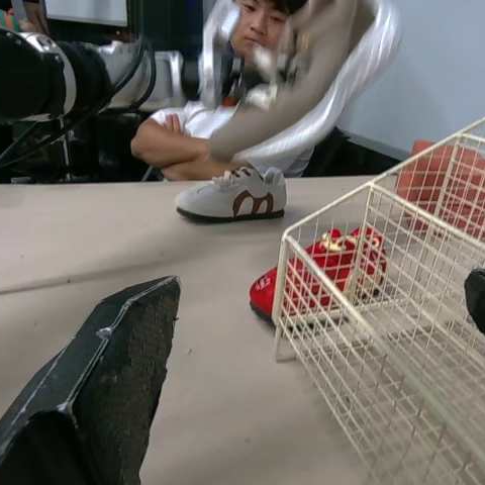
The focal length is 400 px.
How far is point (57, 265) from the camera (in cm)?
39.5
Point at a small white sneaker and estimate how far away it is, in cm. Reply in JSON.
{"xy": [245, 194], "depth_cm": 53.8}
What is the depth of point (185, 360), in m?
0.299
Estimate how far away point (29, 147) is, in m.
0.368
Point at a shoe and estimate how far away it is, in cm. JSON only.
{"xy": [331, 253], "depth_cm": 36.5}
